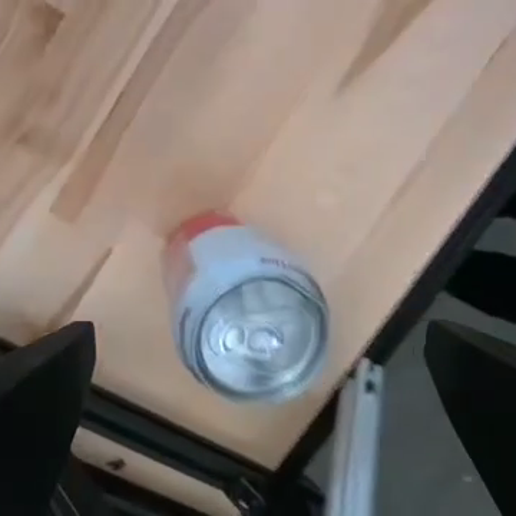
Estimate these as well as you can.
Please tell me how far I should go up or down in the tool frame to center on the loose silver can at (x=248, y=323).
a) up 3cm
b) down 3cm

b

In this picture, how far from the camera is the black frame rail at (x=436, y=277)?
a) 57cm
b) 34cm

b

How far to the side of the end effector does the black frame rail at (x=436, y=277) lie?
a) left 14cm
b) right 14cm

b

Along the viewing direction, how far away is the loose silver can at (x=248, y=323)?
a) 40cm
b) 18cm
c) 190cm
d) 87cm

b

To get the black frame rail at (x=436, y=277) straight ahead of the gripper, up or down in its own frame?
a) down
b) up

a

